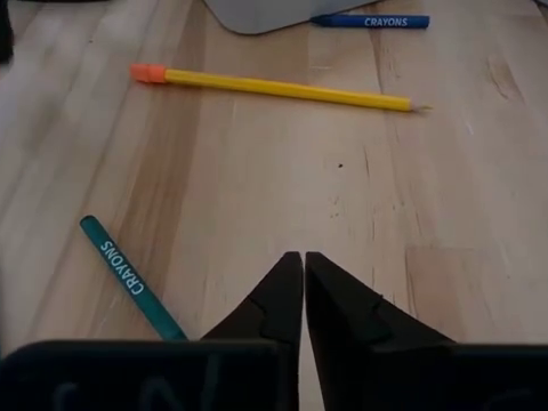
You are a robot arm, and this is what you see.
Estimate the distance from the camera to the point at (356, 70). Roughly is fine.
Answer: Approx. 0.25m
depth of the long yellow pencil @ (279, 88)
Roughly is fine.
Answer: Approx. 0.23m
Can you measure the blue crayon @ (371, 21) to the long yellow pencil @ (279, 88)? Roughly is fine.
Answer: Approx. 0.10m
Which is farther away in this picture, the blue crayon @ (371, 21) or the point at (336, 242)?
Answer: The blue crayon @ (371, 21)
